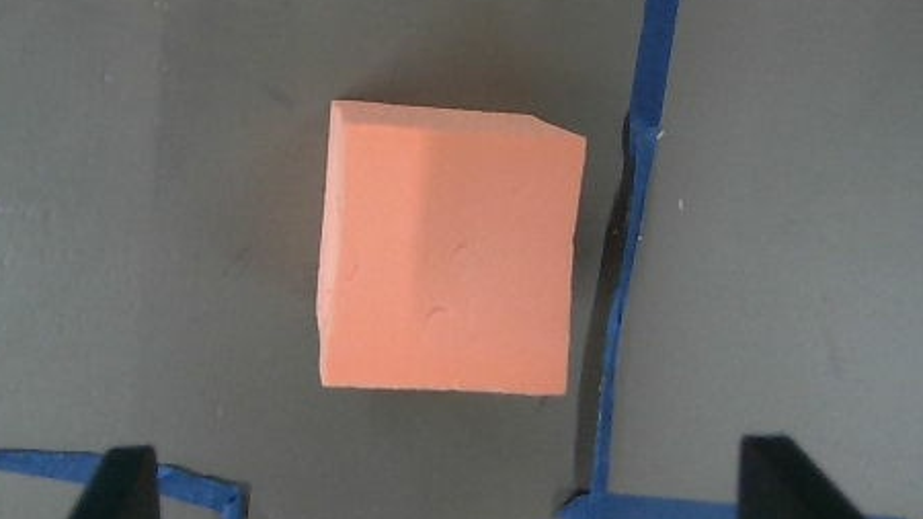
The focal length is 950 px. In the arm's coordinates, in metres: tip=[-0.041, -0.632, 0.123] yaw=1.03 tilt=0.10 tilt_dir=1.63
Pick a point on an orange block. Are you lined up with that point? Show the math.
Orange block: pixel (452, 204)
Going straight down, the gripper lands at: (404, 359)
Gap right in the image: about 0.011 m
Gap up in the image: about 0.036 m
Image right, in the arm's axes = (cos(yaw), sin(yaw)) = (cos(1.03), sin(1.03)) = (0.515, 0.857)
Image up, in the arm's axes = (-sin(yaw), cos(yaw)) = (-0.857, 0.515)
Move = gap right * image right + gap up * image up = 0.011 * (0.515, 0.857) + 0.036 * (-0.857, 0.515) = (-0.025, 0.028) m
Goal = tip + move = (-0.041, -0.632) + (-0.025, 0.028) = (-0.066, -0.604) m
Distance to move = sqrt((-0.025)^2 + 0.028^2) = 0.038 m
Lined up (within 0.02 m)? 0.038 >= 0.02, so no
